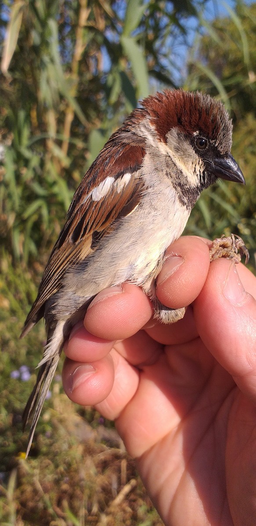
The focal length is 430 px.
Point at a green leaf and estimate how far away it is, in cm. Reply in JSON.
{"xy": [137, 64], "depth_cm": 68.1}
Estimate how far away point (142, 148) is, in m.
0.55
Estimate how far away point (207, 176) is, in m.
0.57
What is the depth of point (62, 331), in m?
0.60
